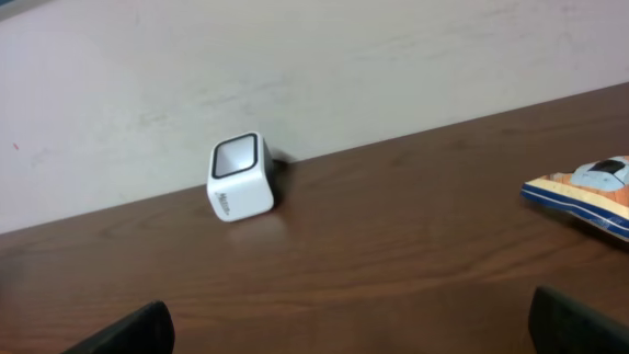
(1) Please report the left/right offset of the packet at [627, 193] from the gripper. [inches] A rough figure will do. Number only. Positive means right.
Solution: +9
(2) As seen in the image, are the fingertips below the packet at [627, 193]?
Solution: yes
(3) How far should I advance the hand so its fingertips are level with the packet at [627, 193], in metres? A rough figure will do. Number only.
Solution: 0.18
